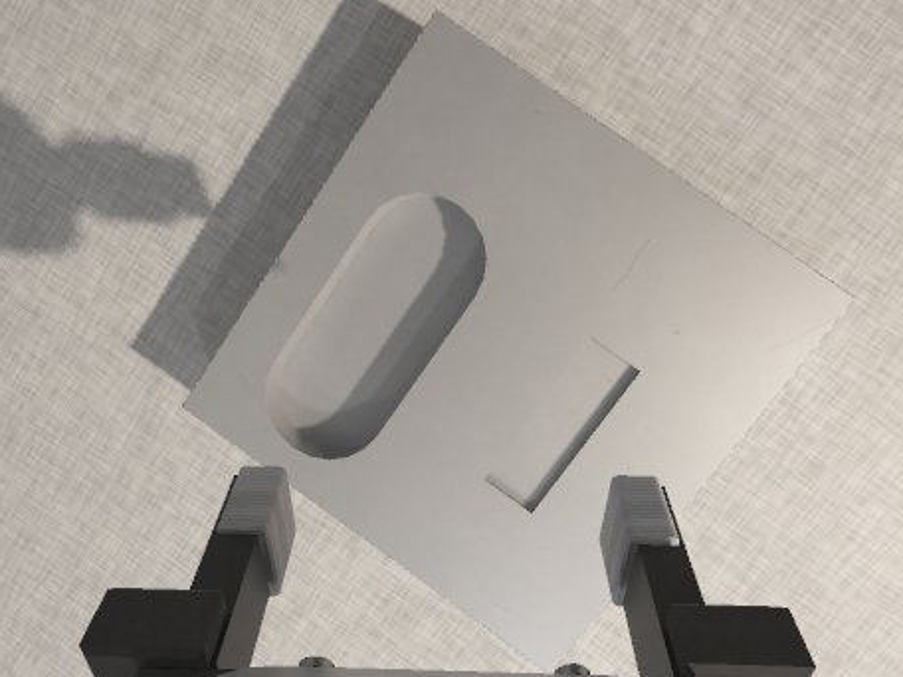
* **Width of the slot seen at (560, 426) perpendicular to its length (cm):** 2
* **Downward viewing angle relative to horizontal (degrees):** 81
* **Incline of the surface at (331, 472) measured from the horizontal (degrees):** 0
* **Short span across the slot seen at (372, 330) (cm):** 5
